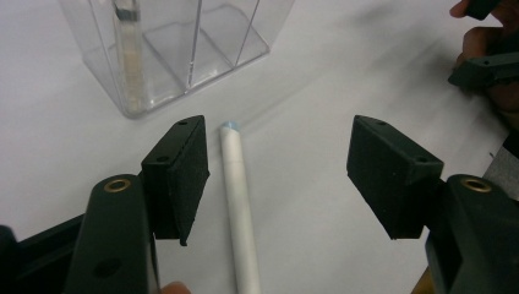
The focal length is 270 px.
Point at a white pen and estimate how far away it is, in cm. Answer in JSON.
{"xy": [239, 202], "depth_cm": 15.7}
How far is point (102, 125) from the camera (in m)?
0.16
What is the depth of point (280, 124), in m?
0.20
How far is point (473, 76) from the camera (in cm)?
17.5
